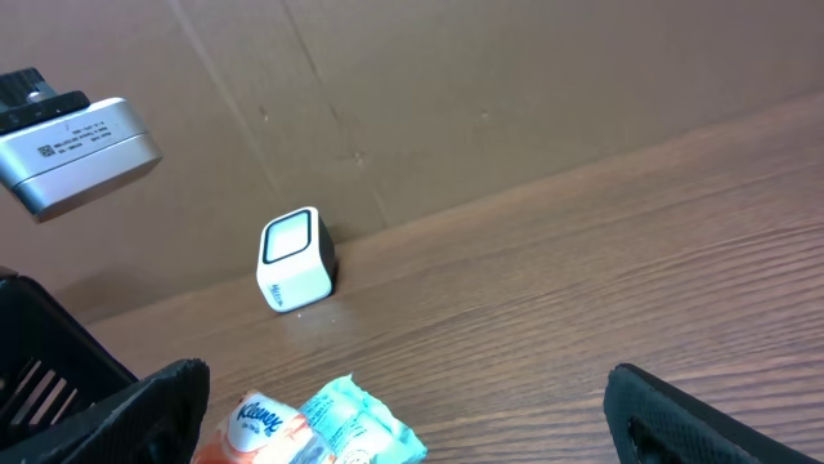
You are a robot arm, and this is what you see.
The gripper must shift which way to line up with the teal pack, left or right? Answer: left
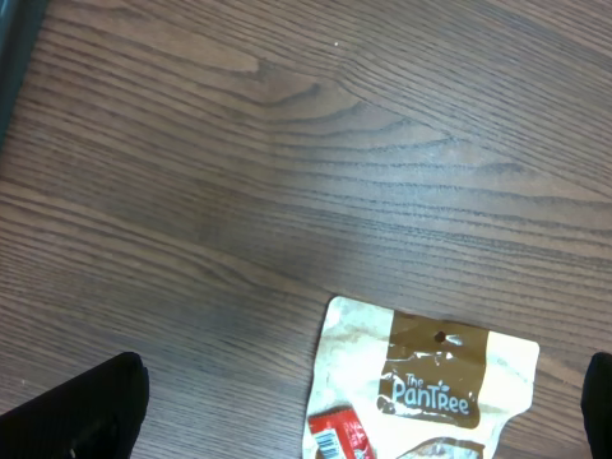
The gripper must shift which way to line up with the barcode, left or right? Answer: left
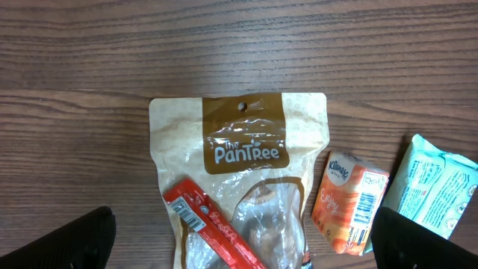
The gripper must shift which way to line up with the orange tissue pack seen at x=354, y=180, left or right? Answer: right
